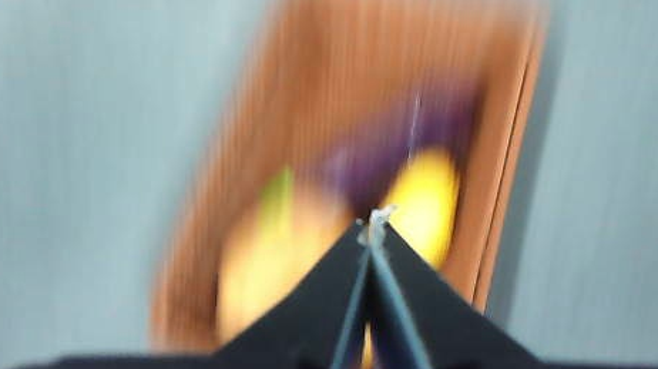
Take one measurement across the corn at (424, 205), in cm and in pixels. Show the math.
Real size: about 4.7 cm
Opposite edges: (383, 199), (454, 211)
Size in the image = sqrt((454 - 383)^2 + (211 - 199)^2) = 72 px
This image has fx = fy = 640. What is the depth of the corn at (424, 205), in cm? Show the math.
Depth = focal length * real size / size in the image = 640 * 4.7 / 72 = 41.8 cm
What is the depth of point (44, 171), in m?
0.48
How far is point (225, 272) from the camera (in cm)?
39.3
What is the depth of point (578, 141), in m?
0.48
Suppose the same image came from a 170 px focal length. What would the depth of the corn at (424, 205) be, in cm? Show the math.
Depth = focal length * real size / size in the image = 170 * 4.7 / 72 = 11.1 cm
